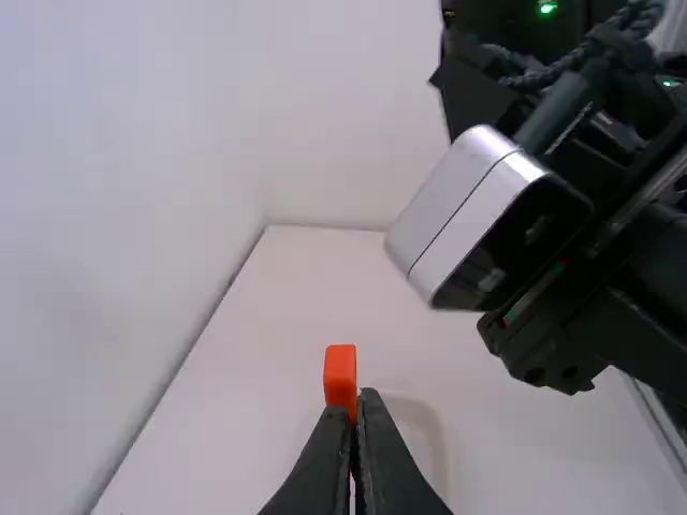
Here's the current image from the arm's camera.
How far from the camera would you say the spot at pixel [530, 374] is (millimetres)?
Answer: The camera is 148 mm from the spot at pixel [530, 374].
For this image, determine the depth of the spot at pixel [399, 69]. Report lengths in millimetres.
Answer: 811 mm.
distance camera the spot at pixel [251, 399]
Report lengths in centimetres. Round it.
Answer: 59 cm or so.
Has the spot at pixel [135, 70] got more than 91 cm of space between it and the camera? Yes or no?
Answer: no
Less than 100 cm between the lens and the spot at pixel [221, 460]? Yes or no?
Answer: yes
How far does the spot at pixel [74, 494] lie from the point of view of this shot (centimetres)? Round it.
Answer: It's roughly 46 cm from the lens.
